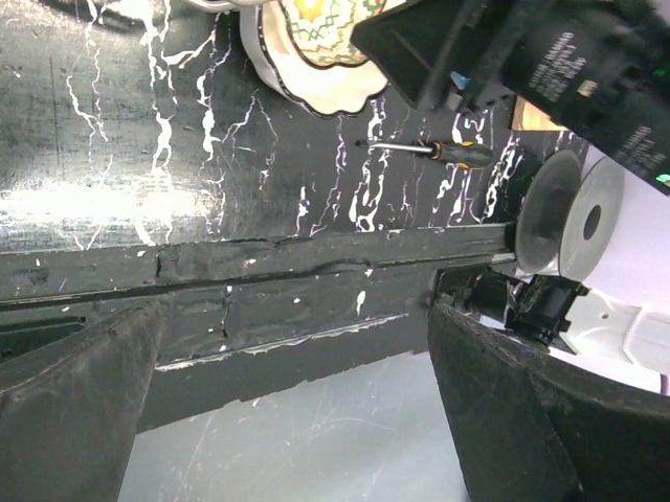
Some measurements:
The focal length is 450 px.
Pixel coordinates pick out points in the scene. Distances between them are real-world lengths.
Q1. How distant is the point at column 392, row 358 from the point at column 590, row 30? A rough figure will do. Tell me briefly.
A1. Roughly 425 millimetres in a straight line.

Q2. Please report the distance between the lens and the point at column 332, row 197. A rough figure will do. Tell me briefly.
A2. Roughly 420 millimetres from the viewpoint.

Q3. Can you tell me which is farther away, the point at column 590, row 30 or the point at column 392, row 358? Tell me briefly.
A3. Farther: the point at column 392, row 358

